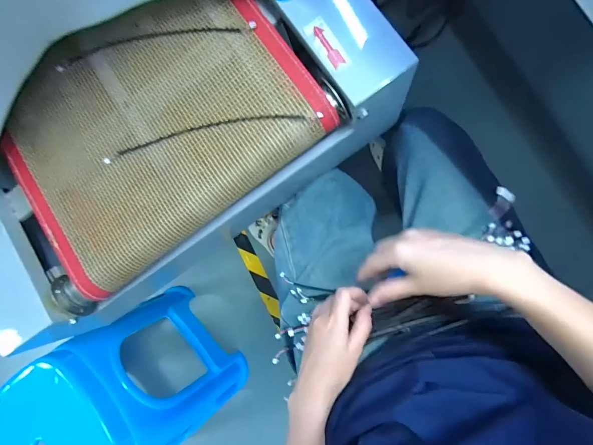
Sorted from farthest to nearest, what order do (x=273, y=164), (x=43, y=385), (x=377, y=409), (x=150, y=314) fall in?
(x=150, y=314), (x=43, y=385), (x=273, y=164), (x=377, y=409)

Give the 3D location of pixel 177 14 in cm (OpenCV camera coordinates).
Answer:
(-15.6, -27.2, 43.5)

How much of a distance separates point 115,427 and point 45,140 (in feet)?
1.602

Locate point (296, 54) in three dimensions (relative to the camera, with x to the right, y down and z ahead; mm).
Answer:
(0, -203, 402)

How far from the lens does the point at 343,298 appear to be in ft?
1.170

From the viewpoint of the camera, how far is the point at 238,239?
1.009 meters

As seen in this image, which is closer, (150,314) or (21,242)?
(21,242)

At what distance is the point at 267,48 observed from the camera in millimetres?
404

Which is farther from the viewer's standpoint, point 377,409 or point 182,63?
point 182,63

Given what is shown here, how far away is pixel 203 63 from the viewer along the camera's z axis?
42.9cm

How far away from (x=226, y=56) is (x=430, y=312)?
1.331ft

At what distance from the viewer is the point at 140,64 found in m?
0.444

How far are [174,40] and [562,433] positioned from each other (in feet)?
1.842

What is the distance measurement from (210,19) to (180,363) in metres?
0.938

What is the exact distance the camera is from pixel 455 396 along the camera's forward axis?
1.002ft

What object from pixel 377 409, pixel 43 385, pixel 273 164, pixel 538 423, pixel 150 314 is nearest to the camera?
pixel 538 423

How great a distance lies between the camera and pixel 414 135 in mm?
494

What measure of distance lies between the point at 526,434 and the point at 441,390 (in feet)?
0.246

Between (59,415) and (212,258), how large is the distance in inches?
20.69

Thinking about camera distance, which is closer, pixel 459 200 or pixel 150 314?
pixel 459 200

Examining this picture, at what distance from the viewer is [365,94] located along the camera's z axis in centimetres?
37.1

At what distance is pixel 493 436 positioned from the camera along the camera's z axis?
26.1cm

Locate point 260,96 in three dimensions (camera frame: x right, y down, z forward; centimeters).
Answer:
(-4.4, -15.3, 40.4)
